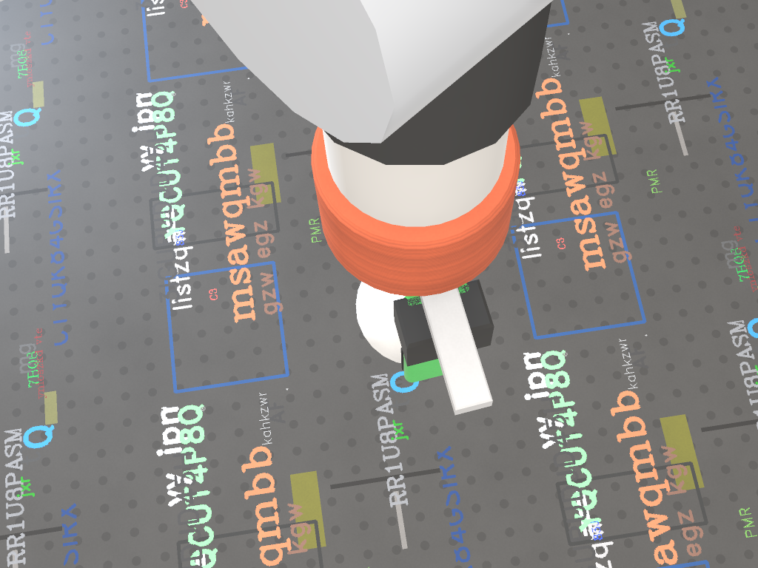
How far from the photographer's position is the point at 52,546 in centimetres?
49.2

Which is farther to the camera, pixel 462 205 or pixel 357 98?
pixel 462 205

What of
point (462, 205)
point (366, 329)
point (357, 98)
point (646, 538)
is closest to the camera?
point (357, 98)

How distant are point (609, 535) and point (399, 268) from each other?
24.0cm

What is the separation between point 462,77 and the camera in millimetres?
218

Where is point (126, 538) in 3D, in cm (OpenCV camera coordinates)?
(-11.4, 11.5, 49.3)

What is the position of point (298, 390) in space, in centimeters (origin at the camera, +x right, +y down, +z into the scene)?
(-3.8, 5.0, 51.7)

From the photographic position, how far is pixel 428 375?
392 mm

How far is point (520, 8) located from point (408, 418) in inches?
13.55

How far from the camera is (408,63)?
170mm

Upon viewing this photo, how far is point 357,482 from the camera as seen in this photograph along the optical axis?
50.0 centimetres

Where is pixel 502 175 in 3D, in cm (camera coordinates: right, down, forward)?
(3.4, -3.0, 29.8)

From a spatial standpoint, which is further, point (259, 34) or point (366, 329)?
point (366, 329)

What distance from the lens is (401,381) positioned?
20.39 inches

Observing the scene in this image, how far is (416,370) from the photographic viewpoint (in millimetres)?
384

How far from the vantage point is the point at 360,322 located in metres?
0.402

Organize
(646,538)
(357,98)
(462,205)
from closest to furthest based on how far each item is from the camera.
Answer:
(357,98) → (462,205) → (646,538)

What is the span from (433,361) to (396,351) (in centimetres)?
2.1

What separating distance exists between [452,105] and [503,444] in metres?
0.304

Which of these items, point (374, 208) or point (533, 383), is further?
point (533, 383)

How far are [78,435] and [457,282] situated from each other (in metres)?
0.262

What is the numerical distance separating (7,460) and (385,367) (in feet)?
0.595

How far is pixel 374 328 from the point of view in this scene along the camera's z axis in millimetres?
395
